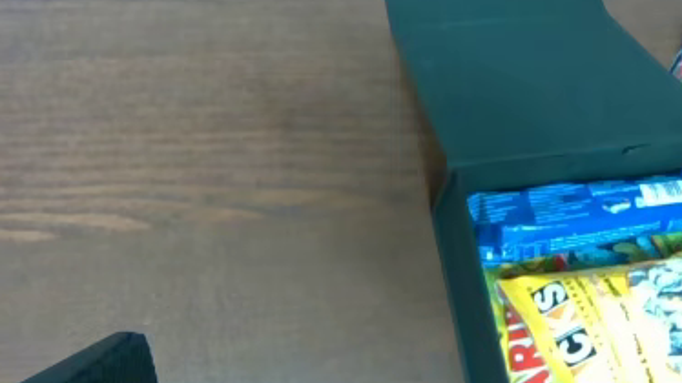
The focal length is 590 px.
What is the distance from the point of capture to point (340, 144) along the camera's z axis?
0.45m

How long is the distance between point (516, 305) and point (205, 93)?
0.28 meters

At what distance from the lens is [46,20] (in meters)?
0.49

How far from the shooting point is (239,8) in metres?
0.50

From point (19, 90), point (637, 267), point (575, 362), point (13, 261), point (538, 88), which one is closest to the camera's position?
point (575, 362)

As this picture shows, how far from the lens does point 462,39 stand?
47.7cm

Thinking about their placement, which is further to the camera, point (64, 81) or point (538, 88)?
point (64, 81)

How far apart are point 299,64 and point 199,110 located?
85mm

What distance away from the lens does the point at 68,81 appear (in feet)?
1.54

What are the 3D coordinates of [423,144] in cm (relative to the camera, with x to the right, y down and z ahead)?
(6.5, -3.6, 45.1)

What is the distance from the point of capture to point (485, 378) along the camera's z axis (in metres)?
0.35

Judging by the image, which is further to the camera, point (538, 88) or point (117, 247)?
point (117, 247)

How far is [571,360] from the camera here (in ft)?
1.13

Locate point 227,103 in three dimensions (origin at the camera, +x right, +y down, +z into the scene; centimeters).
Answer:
(-8.5, -6.8, 46.3)

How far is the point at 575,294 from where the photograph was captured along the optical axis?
35.7cm

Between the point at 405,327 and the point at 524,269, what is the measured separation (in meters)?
0.09

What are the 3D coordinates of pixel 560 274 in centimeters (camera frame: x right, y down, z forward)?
(14.3, 5.4, 37.3)

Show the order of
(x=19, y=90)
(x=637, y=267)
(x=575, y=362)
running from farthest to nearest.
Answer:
1. (x=19, y=90)
2. (x=637, y=267)
3. (x=575, y=362)

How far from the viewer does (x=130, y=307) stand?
15.99 inches

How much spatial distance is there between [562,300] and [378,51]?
245 mm

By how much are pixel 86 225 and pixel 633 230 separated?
37.2cm

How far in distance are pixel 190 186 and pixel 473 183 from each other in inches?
7.87
